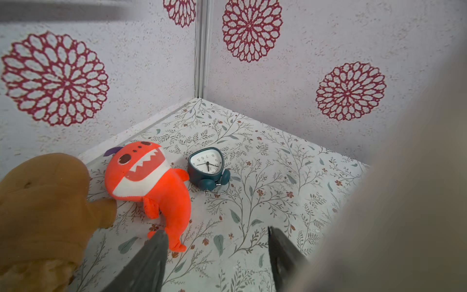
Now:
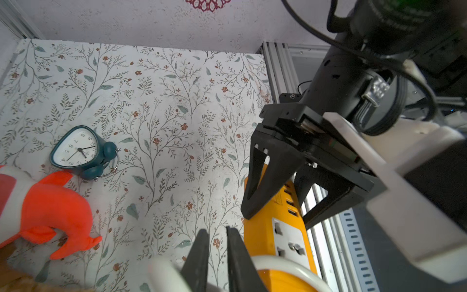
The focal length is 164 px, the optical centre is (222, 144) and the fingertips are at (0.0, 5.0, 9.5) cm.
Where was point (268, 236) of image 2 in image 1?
out of view
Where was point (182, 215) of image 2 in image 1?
[269, 288]
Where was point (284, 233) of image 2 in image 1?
out of view
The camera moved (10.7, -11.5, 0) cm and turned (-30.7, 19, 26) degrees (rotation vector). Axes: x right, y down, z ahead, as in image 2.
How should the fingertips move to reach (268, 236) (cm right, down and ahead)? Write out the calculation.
In image 1: out of view, so can't triangulate
Depth by eye ≈ 13.1 cm
Right of the camera ≈ 3.7 cm
Down from the camera ≈ 6.9 cm
From the fingertips = (right, down, depth) - fingertips = (3.7, 6.9, 13.1) - (0.0, 5.0, 9.5) = (3.7, 1.9, 3.6) cm
Between the fingers? no
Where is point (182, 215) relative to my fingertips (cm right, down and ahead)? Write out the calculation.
In image 1: (269, 288)
Lens distortion: small
Without the rotation = (269, 288) rotated by (30.7, -19, -26) degrees = (236, 158)
Parallax in y = 158 - 215 = -57 px
Pixels from centre = 158 - 144 = 14 px
Depth = (focal length * move down - pixels from centre * move ahead) / parallax = (164 * (-11.5) - 14 * 0) / (-57) = (-1886 - 0) / (-57) = -1886 / (-57) = 33.1 cm
Right of the camera ≈ -8.1 cm
Down from the camera ≈ 13.6 cm
From the fingertips = (right, down, depth) - fingertips = (-8.1, 13.6, 33.1) - (0.0, 5.0, 9.5) = (-8.1, 8.6, 23.6) cm
Between the fingers? no
